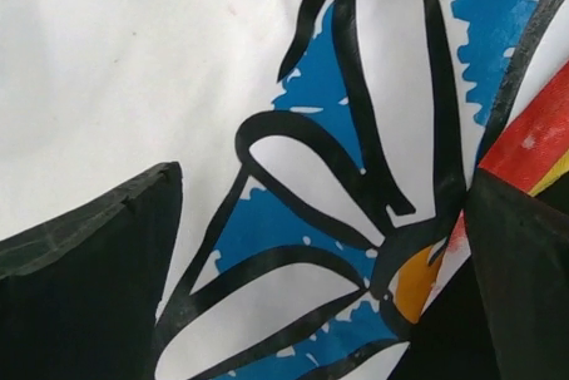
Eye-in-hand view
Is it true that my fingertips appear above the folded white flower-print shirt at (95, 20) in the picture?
no
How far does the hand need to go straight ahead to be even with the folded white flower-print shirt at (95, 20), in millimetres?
63mm
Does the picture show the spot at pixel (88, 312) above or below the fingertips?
below
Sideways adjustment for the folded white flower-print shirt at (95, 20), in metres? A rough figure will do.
0.08m left
